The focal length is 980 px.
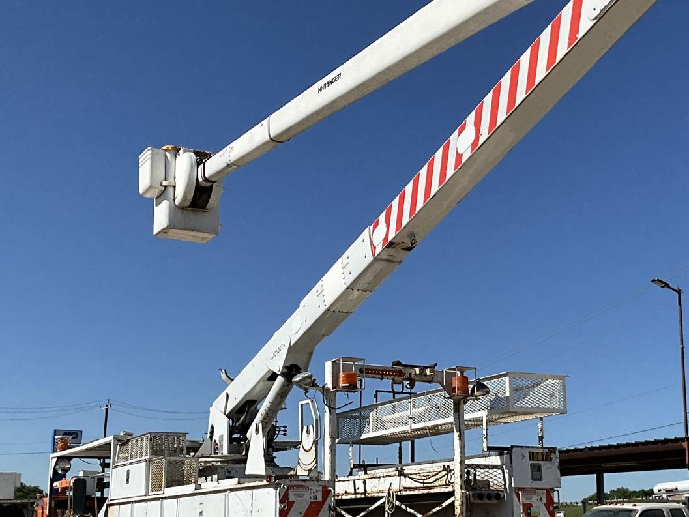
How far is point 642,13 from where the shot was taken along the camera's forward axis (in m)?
5.91

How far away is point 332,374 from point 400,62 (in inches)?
98.4

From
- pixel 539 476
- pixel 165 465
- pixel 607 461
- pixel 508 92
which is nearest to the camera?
pixel 508 92

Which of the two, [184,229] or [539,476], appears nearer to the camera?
[539,476]

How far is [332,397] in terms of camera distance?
7815 mm

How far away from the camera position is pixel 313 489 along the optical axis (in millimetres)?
6906

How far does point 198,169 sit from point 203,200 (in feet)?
1.04

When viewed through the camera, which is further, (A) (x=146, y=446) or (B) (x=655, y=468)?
(B) (x=655, y=468)

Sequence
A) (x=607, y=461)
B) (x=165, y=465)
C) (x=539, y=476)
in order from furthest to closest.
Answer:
1. (x=607, y=461)
2. (x=165, y=465)
3. (x=539, y=476)

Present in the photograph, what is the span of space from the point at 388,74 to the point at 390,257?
146 cm

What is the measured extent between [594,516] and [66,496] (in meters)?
14.9

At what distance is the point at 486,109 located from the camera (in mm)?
6960

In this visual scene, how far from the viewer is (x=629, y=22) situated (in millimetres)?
6002

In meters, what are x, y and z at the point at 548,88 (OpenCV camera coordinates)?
(1.35, -1.12, 6.49)

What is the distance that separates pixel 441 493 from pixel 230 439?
2704 mm

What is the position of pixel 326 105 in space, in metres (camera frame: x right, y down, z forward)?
(-0.14, -1.32, 8.68)

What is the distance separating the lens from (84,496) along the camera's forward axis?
11193 mm

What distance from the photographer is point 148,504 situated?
30.5 feet

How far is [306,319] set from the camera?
9040 millimetres

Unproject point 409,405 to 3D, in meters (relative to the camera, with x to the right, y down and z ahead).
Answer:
(0.59, 1.34, 8.84)

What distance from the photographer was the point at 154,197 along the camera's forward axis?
33.8ft

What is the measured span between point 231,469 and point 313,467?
2.08 m
